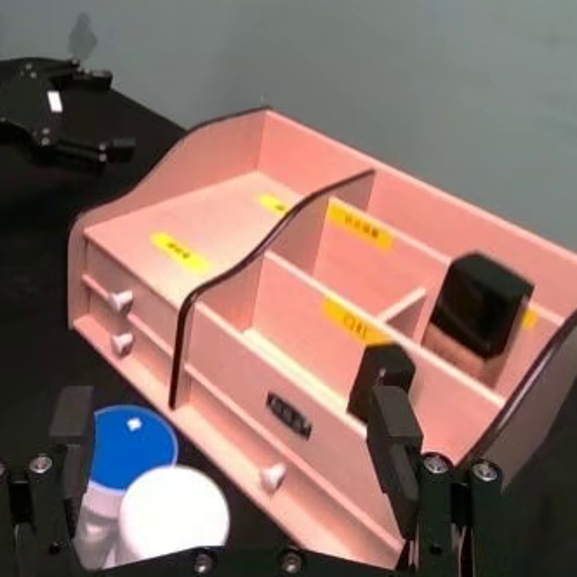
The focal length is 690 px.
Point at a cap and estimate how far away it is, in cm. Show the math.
Location: (171, 522)
Edge pixels: (119, 518), (224, 500)
Size in pixels = √((224 − 119)² + (518 − 500)²) = 107 px
True size ≈ 3.3 cm
Depth = focal length × true size / size in pixels = 690 × 3.3 / 107 = 21.3 cm
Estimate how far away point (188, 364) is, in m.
0.415
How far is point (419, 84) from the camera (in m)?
0.600
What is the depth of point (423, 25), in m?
0.583
